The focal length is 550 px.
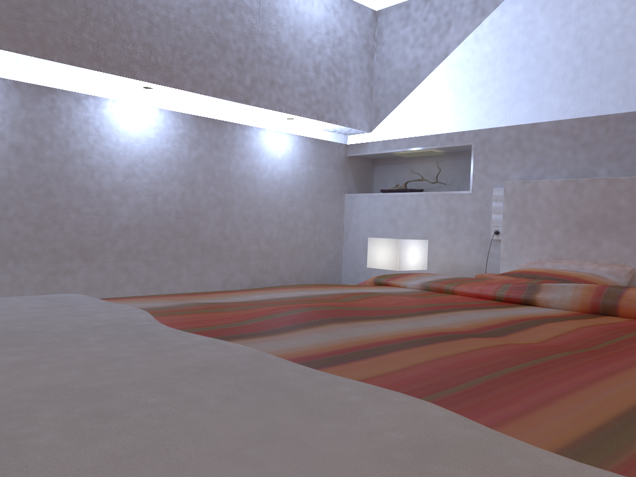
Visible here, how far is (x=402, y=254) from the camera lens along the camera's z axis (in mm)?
2943

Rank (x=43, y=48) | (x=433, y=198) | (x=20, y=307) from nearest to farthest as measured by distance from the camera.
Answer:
1. (x=20, y=307)
2. (x=43, y=48)
3. (x=433, y=198)

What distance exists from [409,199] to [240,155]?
43.7 inches

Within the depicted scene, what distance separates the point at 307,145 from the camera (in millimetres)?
3698

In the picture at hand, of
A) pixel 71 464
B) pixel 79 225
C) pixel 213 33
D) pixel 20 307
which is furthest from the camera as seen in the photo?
pixel 213 33

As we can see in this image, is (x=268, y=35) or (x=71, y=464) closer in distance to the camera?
(x=71, y=464)

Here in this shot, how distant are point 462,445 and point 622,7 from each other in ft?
9.30

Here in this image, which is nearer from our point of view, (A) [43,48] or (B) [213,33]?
(A) [43,48]

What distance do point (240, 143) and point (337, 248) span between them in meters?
1.08

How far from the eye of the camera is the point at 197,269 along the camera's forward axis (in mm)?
3160

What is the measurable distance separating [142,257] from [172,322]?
190cm

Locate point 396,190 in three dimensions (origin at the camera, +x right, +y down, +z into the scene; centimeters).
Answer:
(53, -32, 370)

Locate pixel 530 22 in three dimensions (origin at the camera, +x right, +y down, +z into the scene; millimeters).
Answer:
(1146, -1166, 2976)

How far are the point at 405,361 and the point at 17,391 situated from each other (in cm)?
54

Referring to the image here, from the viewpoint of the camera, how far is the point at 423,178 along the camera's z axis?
3.69m

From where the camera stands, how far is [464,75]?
3264 millimetres

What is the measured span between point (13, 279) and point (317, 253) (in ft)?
6.23

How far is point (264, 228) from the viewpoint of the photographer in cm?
348

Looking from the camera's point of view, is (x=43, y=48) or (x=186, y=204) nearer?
(x=43, y=48)

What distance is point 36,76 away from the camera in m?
2.54

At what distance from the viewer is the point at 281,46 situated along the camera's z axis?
127 inches

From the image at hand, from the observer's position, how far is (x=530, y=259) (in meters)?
2.85

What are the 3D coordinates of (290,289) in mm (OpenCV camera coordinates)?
(-91, 169, 1814)
